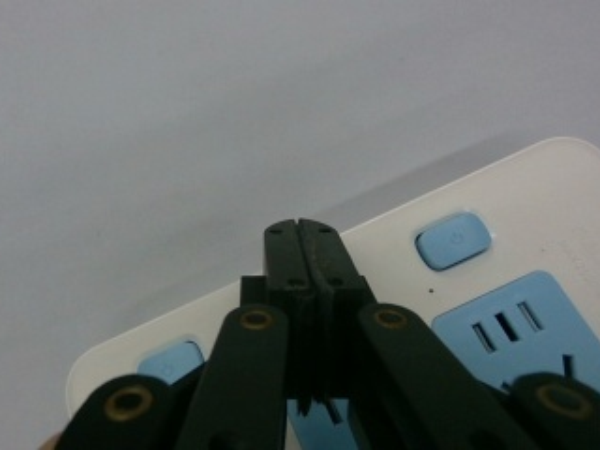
Find the depth of the blue button at x=454, y=240. Tell me briefly. It's about 11.3 cm away.
Could you work out the distance between point x=216, y=229 and the blue button at x=454, y=240? Tell me briefly. Around 8.3 cm, point to point.
dist point x=497, y=25 to point x=555, y=143? Tell me briefly. 8.0 cm or so.
Is point x=344, y=299 nearer the camera than point x=497, y=25, or is it the reverse? Tell me briefly. Point x=344, y=299, by the look of it.
Can you measure point x=345, y=225 to point x=465, y=19? Tell me briefly. My estimate is 10.5 cm.
From point x=366, y=404, how far is point x=344, y=299? Tell me briefly. Around 1.9 cm, point to point.
How far into the scene is point x=465, y=19, counting from the camera? Tell me briefly. 17.7 cm from the camera.
From this vantage point, how far off is point x=555, y=143? Tell me briefly. Its depth is about 12.2 cm.
